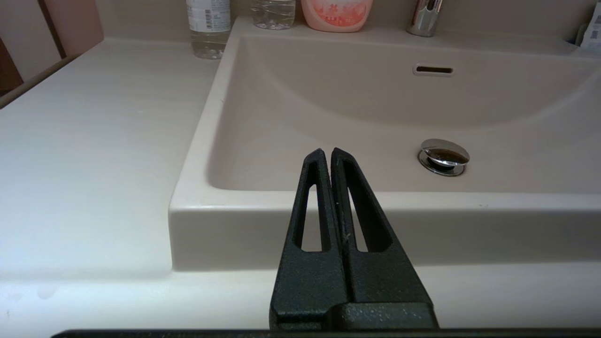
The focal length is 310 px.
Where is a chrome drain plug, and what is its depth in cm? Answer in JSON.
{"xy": [443, 156], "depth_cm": 41.0}
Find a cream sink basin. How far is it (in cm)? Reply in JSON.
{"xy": [316, 89], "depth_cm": 45.1}
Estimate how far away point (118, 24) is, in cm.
48.7
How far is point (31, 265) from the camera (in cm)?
19.5
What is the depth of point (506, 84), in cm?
47.0
